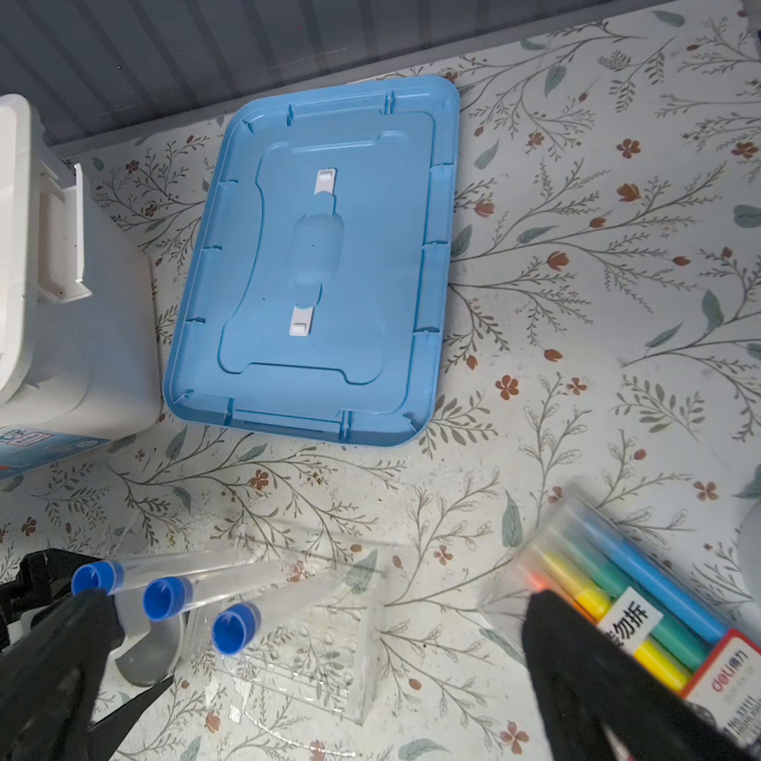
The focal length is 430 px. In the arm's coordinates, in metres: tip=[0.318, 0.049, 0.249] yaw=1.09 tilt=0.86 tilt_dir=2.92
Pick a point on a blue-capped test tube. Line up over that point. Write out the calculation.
Blue-capped test tube: pixel (266, 611)
Going straight down, the gripper lands at: (406, 563)
Error right in the image ≈ -0.052 m
Error up in the image ≈ -0.013 m
Image right, in the arm's axes = (cos(yaw), sin(yaw)) = (cos(1.09), sin(1.09)) = (0.462, 0.887)
Image up, in the arm's axes = (-sin(yaw), cos(yaw)) = (-0.887, 0.462)
Move = error right * image right + error up * image up = -0.052 * (0.462, 0.887) + (-0.013) * (-0.887, 0.462) = (-0.012, -0.052) m
Target = tip + move = (0.318, 0.049) + (-0.012, -0.052) = (0.306, -0.003) m
Distance to move = sqrt((-0.012)^2 + (-0.052)^2) = 0.053 m
Lined up before the move (within 0.02 m)? 0.053 >= 0.02, so no
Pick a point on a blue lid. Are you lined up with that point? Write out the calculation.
Blue lid: pixel (312, 310)
Going straight down, the gripper lands at: (406, 563)
Error right in the image ≈ -0.068 m
Error up in the image ≈ 0.196 m
Image right, in the arm's axes = (cos(yaw), sin(yaw)) = (cos(1.09), sin(1.09)) = (0.462, 0.887)
Image up, in the arm's axes = (-sin(yaw), cos(yaw)) = (-0.887, 0.462)
Move = error right * image right + error up * image up = -0.068 * (0.462, 0.887) + 0.196 * (-0.887, 0.462) = (-0.205, 0.030) m
Target = tip + move = (0.318, 0.049) + (-0.205, 0.030) = (0.113, 0.079) m
Distance to move = sqrt((-0.205)^2 + 0.030^2) = 0.207 m
Lined up (within 0.02 m)? 0.207 >= 0.02, so no
